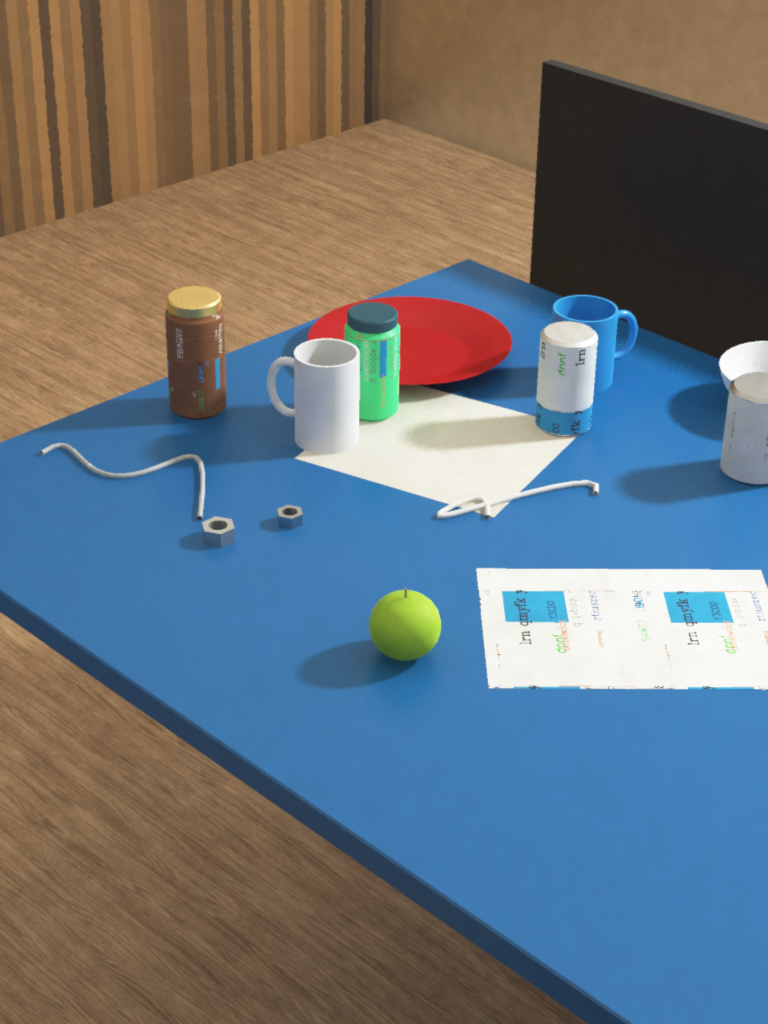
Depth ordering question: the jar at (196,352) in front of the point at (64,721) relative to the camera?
yes

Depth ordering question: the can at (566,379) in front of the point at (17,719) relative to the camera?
yes

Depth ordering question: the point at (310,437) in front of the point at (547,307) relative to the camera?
yes

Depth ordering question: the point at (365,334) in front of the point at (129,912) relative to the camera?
yes

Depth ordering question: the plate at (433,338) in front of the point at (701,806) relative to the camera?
no

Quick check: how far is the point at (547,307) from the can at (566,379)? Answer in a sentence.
The distance of the point at (547,307) from the can at (566,379) is about 0.38 metres.

